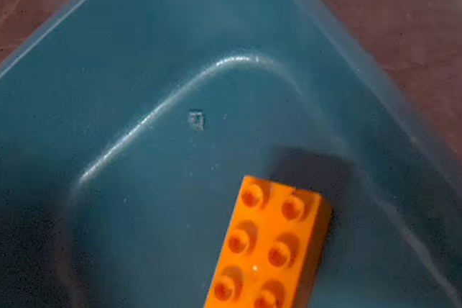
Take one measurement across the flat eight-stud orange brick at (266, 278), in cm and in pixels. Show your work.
Real span ~ 3.3 cm
Edges: (218, 265), (309, 291)
Span in pixels = sqrt((309 - 218)**2 + (291 - 265)**2) = 95 px
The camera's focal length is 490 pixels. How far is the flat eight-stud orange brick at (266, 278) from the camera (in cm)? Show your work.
Depth = focal length * real span / span in pixels = 490 * 3.3 / 95 = 17.0 cm
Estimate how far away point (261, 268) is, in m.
0.169
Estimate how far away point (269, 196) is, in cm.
17.6
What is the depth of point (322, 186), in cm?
18.9
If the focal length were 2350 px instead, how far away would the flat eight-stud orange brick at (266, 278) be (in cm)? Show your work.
Depth = focal length * real span / span in pixels = 2350 * 3.3 / 95 = 81.6 cm
